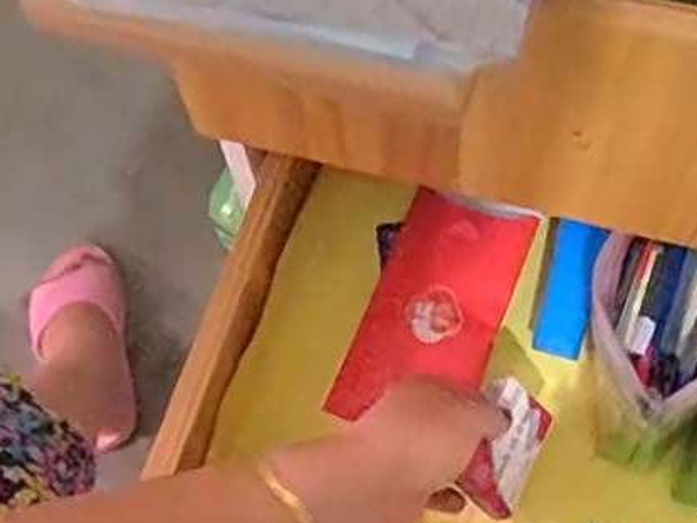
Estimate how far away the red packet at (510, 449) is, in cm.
51.7
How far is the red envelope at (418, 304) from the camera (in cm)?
59.6
